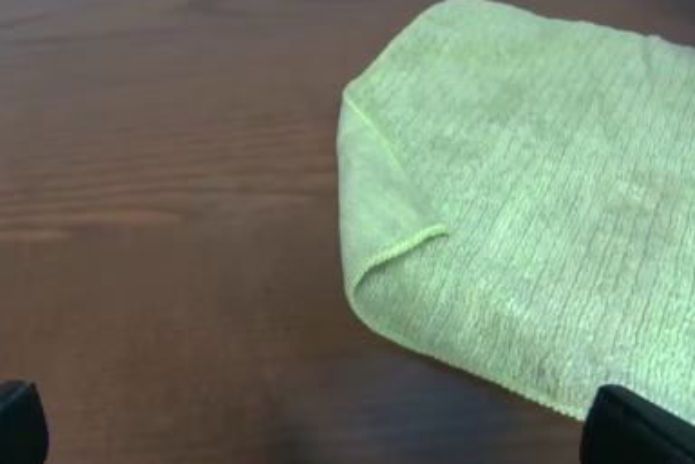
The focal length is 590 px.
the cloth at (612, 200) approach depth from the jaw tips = 20 cm
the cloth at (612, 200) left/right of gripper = right
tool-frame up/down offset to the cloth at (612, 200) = down by 6 cm
